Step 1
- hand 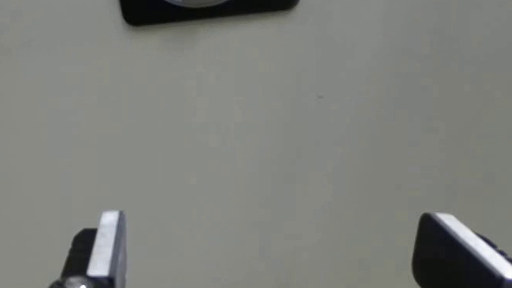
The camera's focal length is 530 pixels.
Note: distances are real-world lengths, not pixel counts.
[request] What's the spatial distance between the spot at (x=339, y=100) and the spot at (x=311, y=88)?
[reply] 1.5 cm
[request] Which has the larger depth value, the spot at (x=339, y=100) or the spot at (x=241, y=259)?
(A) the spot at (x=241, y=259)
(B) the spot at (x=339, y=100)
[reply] A
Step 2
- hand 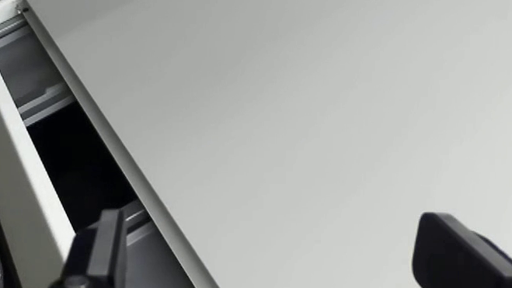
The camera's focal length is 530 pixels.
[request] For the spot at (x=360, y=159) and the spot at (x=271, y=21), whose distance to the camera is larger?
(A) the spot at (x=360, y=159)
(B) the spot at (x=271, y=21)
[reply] B
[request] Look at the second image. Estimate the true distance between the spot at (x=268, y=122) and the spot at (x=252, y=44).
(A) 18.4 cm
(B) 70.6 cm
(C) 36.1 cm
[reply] A
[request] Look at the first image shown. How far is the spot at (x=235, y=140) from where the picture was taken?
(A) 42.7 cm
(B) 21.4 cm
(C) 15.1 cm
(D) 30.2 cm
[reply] D
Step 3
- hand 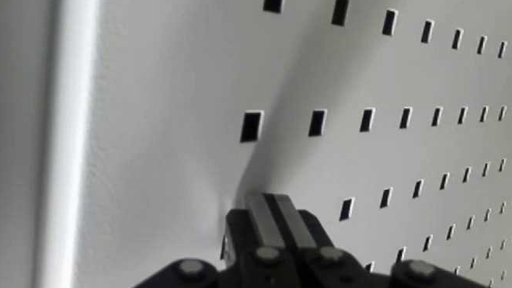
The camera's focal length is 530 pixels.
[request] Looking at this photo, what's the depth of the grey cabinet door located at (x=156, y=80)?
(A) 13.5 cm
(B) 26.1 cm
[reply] A
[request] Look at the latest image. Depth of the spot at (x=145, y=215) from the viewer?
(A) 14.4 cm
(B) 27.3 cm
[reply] A
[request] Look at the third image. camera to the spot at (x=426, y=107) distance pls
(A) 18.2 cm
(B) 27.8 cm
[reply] B
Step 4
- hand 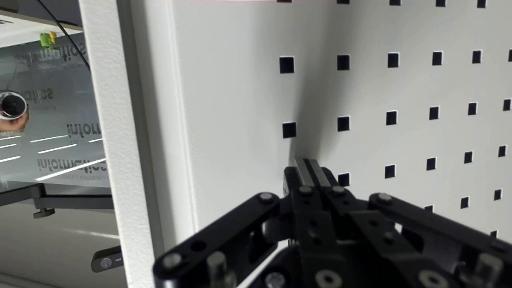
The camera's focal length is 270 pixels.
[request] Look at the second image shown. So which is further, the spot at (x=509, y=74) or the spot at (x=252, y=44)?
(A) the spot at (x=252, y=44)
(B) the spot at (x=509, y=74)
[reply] A
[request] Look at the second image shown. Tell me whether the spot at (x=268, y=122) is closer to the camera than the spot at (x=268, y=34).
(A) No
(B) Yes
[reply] B
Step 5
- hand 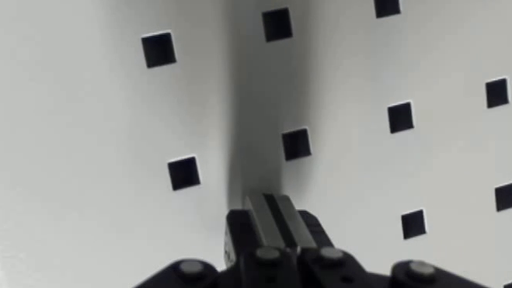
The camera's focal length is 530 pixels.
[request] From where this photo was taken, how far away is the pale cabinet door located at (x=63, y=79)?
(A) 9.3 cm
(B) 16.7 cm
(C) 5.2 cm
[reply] B
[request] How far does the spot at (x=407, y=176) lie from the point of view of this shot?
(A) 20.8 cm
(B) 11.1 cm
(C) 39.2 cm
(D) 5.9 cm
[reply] A
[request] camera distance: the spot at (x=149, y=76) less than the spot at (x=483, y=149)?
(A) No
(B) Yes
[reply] B
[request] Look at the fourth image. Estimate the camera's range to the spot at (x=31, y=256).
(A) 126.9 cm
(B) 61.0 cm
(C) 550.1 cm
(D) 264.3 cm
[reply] D
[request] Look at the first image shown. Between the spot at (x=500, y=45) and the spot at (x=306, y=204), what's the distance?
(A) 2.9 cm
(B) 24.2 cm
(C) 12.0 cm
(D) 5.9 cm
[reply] C
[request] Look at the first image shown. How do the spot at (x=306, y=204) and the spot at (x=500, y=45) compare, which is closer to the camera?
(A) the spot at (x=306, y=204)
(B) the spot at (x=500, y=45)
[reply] B
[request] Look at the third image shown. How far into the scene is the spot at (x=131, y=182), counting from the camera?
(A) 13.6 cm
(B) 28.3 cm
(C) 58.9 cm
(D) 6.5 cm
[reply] A
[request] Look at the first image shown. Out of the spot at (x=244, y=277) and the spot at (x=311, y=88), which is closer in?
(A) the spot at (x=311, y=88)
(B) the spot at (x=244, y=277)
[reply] A
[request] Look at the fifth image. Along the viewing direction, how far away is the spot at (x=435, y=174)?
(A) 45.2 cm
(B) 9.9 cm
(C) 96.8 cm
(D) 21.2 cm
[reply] D
